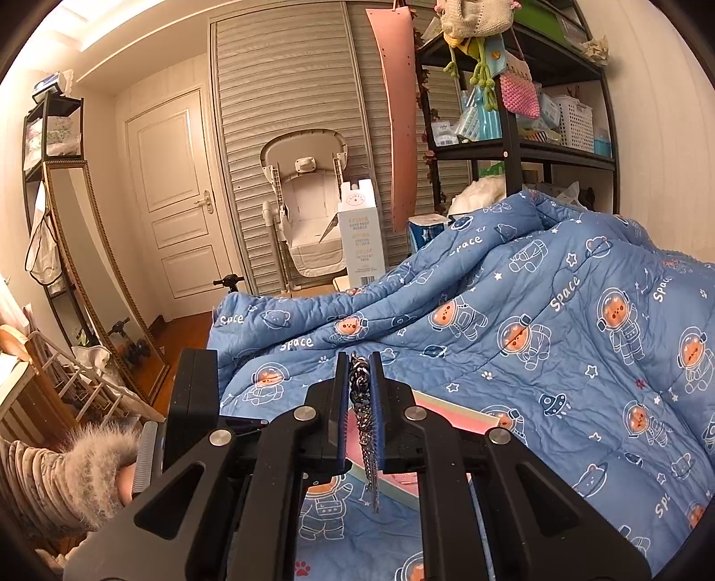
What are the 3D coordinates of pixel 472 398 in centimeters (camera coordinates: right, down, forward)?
(18.9, 18.0, 39.5)

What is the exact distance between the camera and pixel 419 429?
7.1 centimetres

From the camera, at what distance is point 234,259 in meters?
2.159

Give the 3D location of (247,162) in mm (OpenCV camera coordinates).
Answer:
(-644, -742, 1415)

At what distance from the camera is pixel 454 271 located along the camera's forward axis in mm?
523

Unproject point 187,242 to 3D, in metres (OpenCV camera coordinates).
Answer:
(-1.456, -0.394, 2.014)

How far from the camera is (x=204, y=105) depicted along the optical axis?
1630 millimetres

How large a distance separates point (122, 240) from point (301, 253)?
5.991ft

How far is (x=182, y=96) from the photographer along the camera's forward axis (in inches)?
60.74

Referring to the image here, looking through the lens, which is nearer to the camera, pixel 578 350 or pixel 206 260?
pixel 578 350

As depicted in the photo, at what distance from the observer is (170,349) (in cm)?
174.3

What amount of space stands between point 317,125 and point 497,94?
116.7 centimetres

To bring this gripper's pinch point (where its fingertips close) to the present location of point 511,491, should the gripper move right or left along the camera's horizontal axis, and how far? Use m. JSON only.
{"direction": "right", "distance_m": 0.036}

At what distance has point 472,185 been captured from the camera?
813 mm

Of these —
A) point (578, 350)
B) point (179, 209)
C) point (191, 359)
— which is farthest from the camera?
point (179, 209)

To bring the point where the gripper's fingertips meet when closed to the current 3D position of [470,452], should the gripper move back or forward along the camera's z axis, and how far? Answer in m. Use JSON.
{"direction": "back", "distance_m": 0.065}

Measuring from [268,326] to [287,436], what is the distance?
1.648ft

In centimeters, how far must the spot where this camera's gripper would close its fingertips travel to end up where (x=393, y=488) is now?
22.6

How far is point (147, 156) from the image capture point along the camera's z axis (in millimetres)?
1652

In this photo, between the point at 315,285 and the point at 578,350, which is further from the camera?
the point at 315,285

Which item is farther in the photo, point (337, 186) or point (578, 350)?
point (337, 186)

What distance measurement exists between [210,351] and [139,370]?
2.124 m

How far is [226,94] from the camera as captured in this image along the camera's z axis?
1222 mm

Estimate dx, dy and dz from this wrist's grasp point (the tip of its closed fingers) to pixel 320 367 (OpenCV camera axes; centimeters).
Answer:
(-7.2, 11.9, 39.4)

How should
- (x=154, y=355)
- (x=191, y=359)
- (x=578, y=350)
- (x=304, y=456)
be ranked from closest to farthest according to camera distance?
1. (x=304, y=456)
2. (x=191, y=359)
3. (x=578, y=350)
4. (x=154, y=355)

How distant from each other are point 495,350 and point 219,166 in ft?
5.476

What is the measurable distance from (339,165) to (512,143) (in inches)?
39.96
